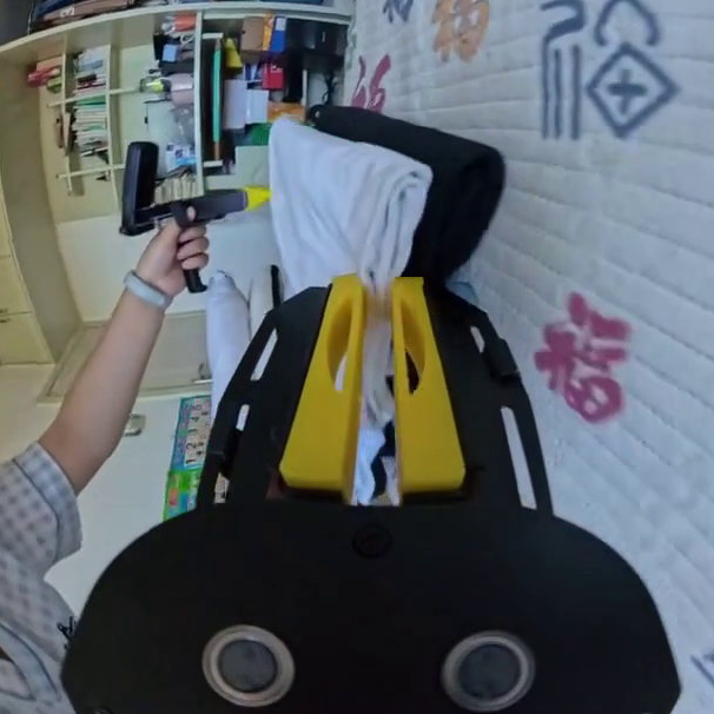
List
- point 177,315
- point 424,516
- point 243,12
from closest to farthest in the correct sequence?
point 424,516
point 243,12
point 177,315

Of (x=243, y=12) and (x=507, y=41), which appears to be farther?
(x=243, y=12)

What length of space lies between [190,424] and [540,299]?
184.4 centimetres

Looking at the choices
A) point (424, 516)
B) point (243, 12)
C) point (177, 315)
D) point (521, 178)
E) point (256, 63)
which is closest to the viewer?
point (424, 516)

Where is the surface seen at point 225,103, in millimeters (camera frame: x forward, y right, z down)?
(1336, -733, -1289)

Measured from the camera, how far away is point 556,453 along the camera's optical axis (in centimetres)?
8.9

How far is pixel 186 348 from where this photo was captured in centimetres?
205.8

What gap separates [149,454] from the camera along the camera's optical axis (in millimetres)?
1499

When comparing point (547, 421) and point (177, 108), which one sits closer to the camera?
point (547, 421)

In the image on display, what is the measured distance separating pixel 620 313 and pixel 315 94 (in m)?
2.04

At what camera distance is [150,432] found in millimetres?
1586

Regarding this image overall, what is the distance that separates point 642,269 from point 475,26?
0.316ft

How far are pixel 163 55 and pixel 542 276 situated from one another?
6.944ft

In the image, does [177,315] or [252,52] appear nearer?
[252,52]

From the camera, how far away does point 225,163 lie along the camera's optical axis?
1.49 meters

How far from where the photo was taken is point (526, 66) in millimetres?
60

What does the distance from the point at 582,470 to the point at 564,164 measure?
8.3 centimetres

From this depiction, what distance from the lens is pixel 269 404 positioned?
7.8cm

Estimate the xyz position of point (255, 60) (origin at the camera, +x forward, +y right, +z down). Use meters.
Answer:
(1.200, -0.563, -1.460)

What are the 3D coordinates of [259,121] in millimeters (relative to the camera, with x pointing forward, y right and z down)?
(1467, -562, -1244)

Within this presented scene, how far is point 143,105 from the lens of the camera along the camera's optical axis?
1.31 m

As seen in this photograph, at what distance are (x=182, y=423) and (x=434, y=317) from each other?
1848 millimetres

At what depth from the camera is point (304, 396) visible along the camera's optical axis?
79mm
